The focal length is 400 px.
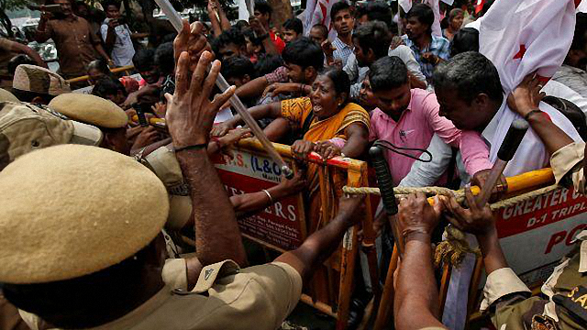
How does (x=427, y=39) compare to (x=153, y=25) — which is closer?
(x=427, y=39)

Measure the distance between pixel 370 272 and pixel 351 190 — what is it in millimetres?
752

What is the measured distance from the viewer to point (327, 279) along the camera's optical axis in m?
2.82

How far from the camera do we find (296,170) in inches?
103

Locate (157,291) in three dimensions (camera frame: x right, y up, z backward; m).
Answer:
(-0.38, -0.36, -1.14)

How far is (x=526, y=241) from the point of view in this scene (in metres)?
2.19

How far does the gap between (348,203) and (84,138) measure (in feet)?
4.53

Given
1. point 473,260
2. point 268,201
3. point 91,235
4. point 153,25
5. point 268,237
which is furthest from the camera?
point 153,25

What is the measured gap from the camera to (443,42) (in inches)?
185

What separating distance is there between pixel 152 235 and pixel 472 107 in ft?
6.10

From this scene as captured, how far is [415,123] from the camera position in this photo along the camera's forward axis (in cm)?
273

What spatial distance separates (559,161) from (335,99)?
148 centimetres

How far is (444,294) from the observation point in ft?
7.19

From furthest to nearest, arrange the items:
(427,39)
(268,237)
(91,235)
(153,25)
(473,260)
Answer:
1. (153,25)
2. (427,39)
3. (268,237)
4. (473,260)
5. (91,235)

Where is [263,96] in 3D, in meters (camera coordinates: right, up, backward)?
(-0.30, 0.68, -4.04)

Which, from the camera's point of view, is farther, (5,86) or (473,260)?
(5,86)

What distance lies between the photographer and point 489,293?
1.72 metres

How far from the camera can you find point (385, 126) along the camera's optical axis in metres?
2.89

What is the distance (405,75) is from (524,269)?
53.8 inches

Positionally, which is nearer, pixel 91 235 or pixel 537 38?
pixel 91 235

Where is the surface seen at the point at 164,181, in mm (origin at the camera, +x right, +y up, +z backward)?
(-633, -83, -1984)

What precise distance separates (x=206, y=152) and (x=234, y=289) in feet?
1.76

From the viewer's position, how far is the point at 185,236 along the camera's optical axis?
3.48 meters
